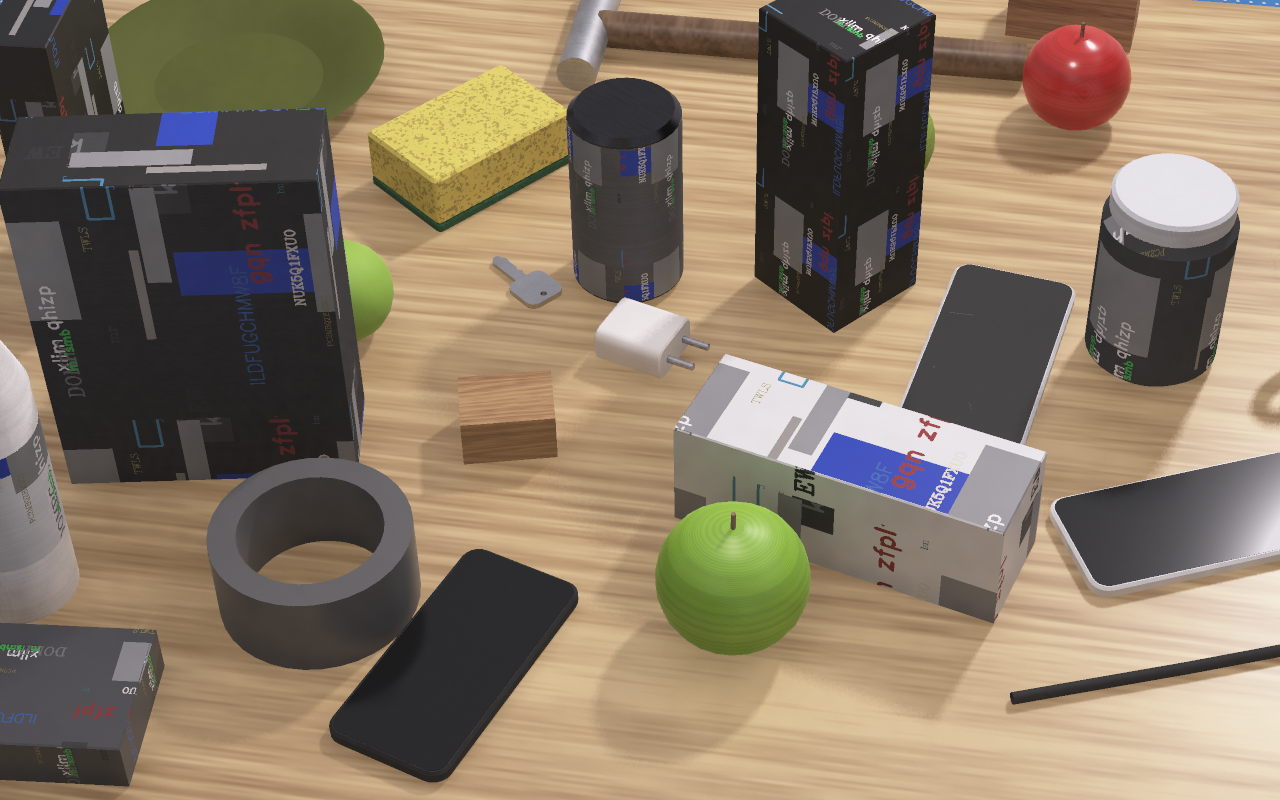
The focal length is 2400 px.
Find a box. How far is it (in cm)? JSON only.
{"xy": [186, 290], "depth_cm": 122.7}
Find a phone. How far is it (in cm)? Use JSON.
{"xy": [990, 351], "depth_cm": 137.3}
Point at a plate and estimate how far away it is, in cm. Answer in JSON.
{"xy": [245, 55], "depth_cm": 161.3}
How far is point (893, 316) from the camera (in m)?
1.410
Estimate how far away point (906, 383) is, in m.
1.367
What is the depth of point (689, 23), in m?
1.593
